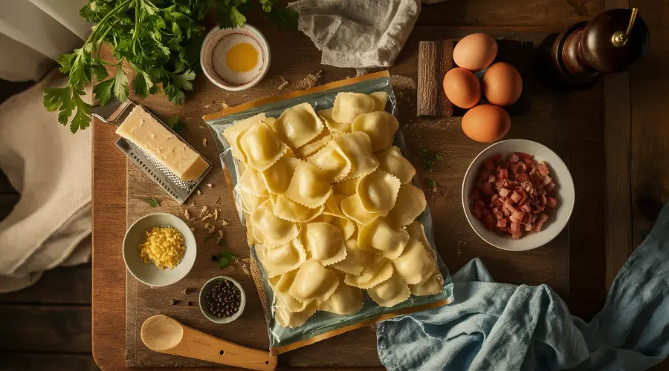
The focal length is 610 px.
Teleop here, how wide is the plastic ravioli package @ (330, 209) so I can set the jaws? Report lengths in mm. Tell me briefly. Probably around 196 mm.
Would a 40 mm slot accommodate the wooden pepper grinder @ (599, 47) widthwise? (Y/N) N
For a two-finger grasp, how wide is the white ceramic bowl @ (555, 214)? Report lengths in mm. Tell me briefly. It measures about 131 mm.
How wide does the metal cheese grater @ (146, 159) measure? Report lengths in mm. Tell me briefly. It's about 60 mm across.
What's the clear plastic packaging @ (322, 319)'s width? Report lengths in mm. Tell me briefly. It's about 210 mm across.
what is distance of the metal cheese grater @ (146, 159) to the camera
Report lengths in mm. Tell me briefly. Looks like 747 mm.
